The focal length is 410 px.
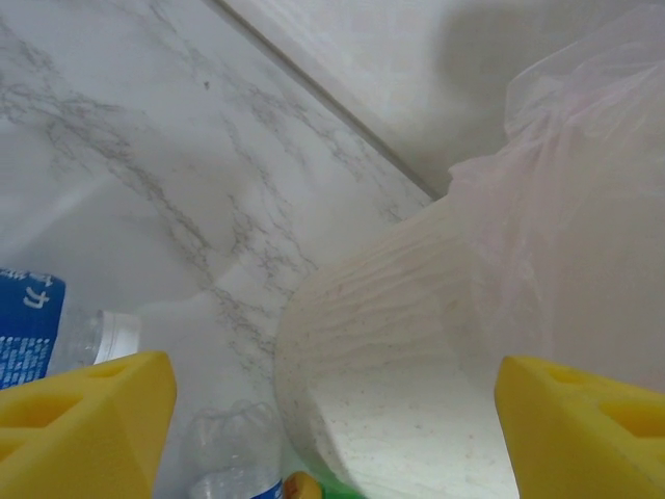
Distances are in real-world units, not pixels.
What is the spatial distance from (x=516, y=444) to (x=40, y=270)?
27.7 cm

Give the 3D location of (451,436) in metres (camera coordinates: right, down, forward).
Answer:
(0.059, 0.092, 0.198)

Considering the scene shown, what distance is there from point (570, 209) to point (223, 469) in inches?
9.01

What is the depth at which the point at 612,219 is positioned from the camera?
14.4 cm

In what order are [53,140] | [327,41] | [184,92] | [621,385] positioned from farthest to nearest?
1. [327,41]
2. [184,92]
3. [53,140]
4. [621,385]

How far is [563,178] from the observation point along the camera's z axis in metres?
0.161

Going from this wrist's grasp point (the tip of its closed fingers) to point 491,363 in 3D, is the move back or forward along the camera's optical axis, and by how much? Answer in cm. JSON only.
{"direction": "forward", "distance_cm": 7.9}

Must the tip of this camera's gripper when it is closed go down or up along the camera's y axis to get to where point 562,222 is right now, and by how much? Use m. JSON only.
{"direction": "up", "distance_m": 0.039}

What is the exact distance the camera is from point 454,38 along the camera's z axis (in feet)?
1.382

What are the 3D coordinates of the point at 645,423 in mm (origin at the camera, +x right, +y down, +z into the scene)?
(54, 30, 69)

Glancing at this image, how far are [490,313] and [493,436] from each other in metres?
0.059

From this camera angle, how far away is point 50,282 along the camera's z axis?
0.679 ft

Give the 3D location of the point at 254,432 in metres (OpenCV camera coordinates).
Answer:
(-0.048, 0.114, 0.250)

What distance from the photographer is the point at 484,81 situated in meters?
0.453

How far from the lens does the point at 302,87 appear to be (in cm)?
47.6

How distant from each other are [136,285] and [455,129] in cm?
41.4

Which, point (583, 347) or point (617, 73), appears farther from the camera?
point (617, 73)

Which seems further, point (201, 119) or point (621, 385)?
point (201, 119)

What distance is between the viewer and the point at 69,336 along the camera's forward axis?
0.216 m

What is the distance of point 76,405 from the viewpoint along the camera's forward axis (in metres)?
0.068

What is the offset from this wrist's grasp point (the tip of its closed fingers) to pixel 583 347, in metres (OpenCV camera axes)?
(0.089, 0.006, 0.049)

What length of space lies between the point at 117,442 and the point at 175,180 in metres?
0.286

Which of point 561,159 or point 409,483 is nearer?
point 561,159

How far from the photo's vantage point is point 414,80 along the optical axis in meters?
0.472

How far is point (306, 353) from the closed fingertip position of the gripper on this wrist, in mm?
209

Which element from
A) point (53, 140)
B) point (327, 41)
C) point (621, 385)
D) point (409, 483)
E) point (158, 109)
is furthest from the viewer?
point (327, 41)

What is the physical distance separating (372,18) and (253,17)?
0.134 metres
